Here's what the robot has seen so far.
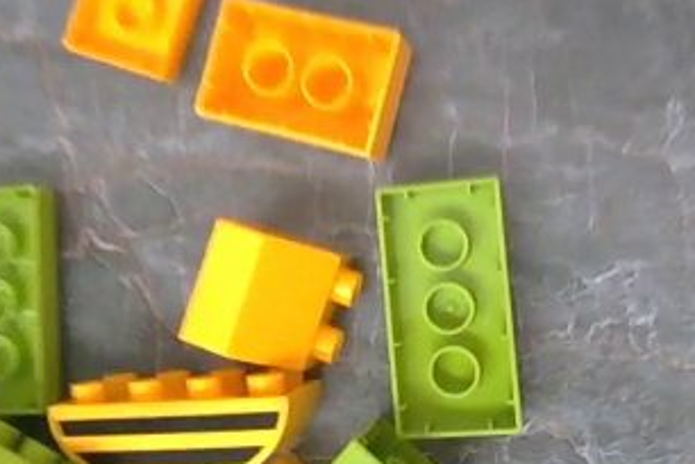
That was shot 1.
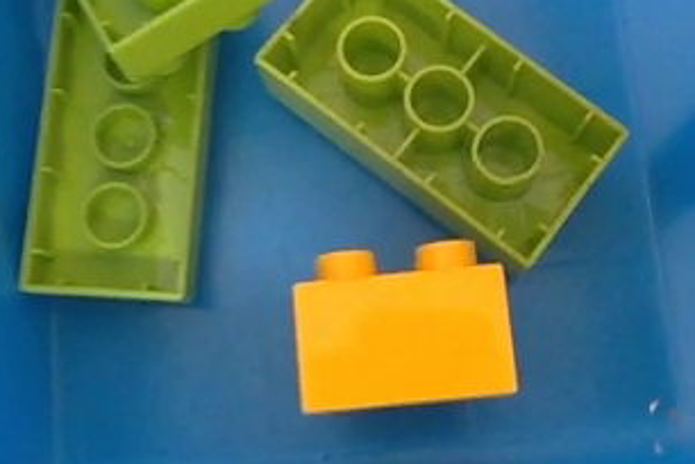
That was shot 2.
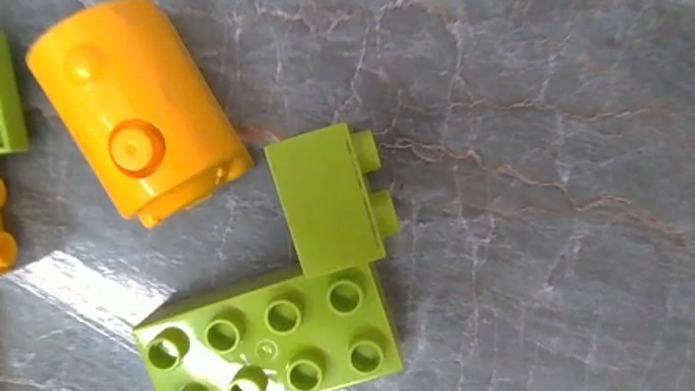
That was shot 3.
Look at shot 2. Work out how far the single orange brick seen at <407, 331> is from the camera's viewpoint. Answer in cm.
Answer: 13.2 cm.
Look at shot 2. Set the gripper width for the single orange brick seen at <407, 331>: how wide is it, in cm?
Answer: 2.0 cm.
